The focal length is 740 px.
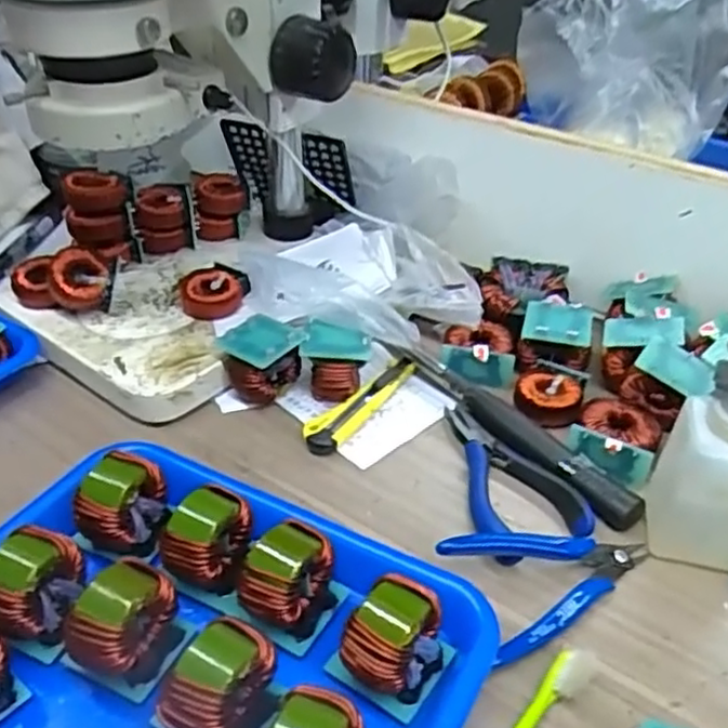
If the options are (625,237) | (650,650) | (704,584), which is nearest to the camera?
(650,650)

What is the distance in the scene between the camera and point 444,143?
24.37 inches

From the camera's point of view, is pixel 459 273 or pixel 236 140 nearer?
pixel 459 273

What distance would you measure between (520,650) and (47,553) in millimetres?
230

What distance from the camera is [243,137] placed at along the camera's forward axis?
66.1 centimetres

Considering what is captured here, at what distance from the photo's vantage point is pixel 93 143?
0.429 m

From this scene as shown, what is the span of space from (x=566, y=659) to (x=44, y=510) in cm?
27.3

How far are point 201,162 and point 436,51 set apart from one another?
0.536 m

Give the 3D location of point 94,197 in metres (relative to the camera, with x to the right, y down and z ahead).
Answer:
(-0.203, -0.124, 0.565)

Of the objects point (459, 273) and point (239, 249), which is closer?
point (459, 273)

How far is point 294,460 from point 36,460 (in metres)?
0.161

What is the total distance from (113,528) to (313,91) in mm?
329

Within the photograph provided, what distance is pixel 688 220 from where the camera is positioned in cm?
53.6

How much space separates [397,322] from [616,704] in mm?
267

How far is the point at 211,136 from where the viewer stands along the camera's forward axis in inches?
27.58

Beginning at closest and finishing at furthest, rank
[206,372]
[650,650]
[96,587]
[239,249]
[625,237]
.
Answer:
[96,587] → [650,650] → [206,372] → [625,237] → [239,249]

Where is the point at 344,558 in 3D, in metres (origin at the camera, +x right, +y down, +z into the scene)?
(-0.010, 0.101, 0.377)

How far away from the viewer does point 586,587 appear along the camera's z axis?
0.391 m

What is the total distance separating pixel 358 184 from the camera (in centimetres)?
69.7

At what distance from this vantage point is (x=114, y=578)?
33.2 cm

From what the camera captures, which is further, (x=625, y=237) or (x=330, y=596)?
(x=625, y=237)

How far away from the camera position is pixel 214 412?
0.507m

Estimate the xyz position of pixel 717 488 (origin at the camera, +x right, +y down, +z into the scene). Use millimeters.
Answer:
(179, 63, 376)
